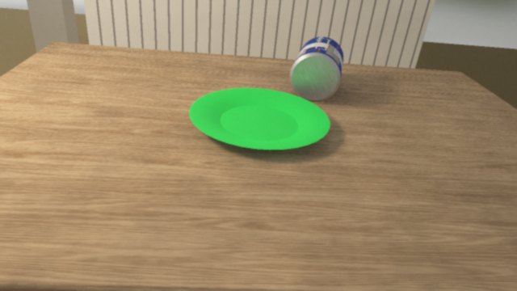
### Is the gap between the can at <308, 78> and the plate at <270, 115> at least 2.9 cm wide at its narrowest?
no

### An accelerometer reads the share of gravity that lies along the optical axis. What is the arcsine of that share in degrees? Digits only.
29

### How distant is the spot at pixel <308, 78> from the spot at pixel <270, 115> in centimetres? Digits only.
9.2

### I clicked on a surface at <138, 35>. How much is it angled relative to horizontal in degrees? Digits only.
90

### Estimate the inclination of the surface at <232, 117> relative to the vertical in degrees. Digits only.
90

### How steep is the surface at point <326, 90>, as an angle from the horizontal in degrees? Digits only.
89

